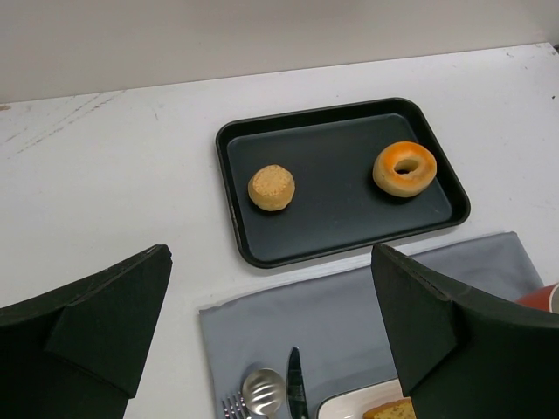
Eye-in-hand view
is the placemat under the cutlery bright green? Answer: no, it's grey
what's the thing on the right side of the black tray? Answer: a bagel or donut
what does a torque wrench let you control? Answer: how tightly a bolt is turned
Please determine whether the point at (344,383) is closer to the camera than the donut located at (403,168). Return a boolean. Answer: true
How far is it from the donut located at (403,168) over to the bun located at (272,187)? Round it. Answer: 21 cm
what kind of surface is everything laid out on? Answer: a white tabletop
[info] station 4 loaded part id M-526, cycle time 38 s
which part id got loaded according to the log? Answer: M-526
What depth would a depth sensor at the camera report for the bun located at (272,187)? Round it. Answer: 46 cm
